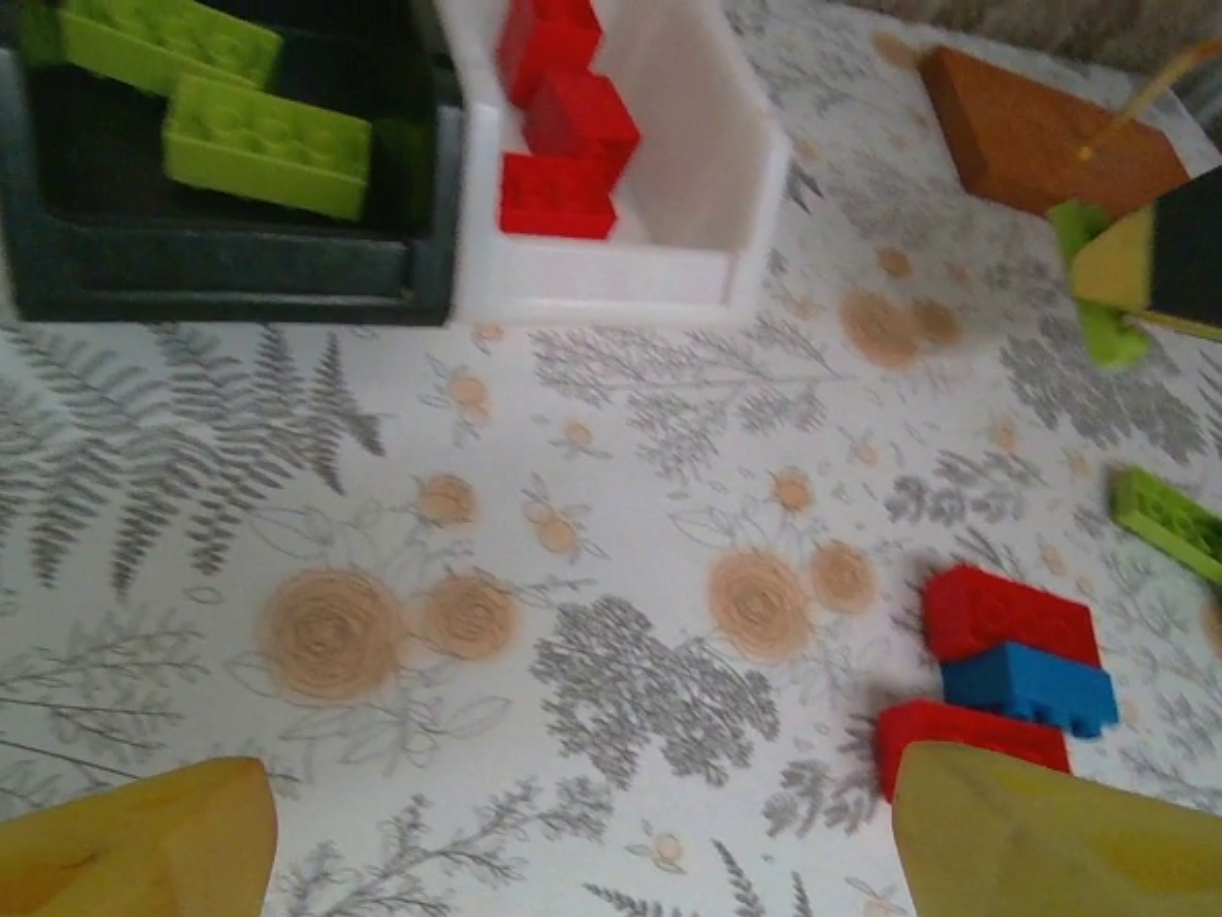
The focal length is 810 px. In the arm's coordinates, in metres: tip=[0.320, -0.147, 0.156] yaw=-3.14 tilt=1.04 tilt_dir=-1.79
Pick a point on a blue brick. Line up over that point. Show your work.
Blue brick: at (1012, 680)
Spot straight below the gripper: (391, 897)
Offset right in the picture ~ 0.197 m
Offset up in the picture ~ 0.068 m
Picture right, in the arm's axes = (cos(yaw), sin(yaw)) = (cos(-3.14), sin(-3.14)) = (-1.000, -0.002)
Picture up, in the arm's axes = (-sin(yaw), cos(yaw)) = (0.002, -1.000)
Move = offset right * picture right + offset up * picture up = 0.197 * (-1.000, -0.002) + 0.068 * (0.002, -1.000) = (-0.197, -0.068) m
New position = tip + move = (0.320, -0.147) + (-0.197, -0.068) = (0.123, -0.215) m
Distance to move = sqrt((-0.197)**2 + (-0.068)**2) = 0.208 m
Lined up already (within 0.02 m)? 0.208 >= 0.02, so no
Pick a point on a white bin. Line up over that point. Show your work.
White bin: at (682, 259)
Spot straight below the gripper: (391, 897)
Offset right in the picture ~ 0.073 m
Offset up in the picture ~ 0.203 m
Picture right, in the arm's axes = (cos(yaw), sin(yaw)) = (cos(-3.14), sin(-3.14)) = (-1.000, -0.002)
Picture up, in the arm's axes = (-sin(yaw), cos(yaw)) = (0.002, -1.000)
Move = offset right * picture right + offset up * picture up = 0.073 * (-1.000, -0.002) + 0.203 * (0.002, -1.000) = (-0.073, -0.203) m
New position = tip + move = (0.320, -0.147) + (-0.073, -0.203) = (0.247, -0.350) m
Distance to move = sqrt((-0.073)**2 + (-0.203)**2) = 0.216 m
Lined up already (within 0.02 m)? 0.216 >= 0.02, so no
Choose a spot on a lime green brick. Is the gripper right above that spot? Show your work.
Lime green brick: at (242, 143)
Spot straight below the gripper: (391, 897)
Offset right in the picture ~ -0.081 m
Offset up in the picture ~ 0.224 m
Picture right, in the arm's axes = (cos(yaw), sin(yaw)) = (cos(-3.14), sin(-3.14)) = (-1.000, -0.002)
Picture up, in the arm's axes = (-sin(yaw), cos(yaw)) = (0.002, -1.000)
Move = offset right * picture right + offset up * picture up = -0.081 * (-1.000, -0.002) + 0.224 * (0.002, -1.000) = (0.081, -0.224) m
New position = tip + move = (0.320, -0.147) + (0.081, -0.224) = (0.401, -0.371) m
Distance to move = sqrt(0.081**2 + (-0.224)**2) = 0.238 m
Lined up (within 0.02 m)? 0.238 >= 0.02, so no
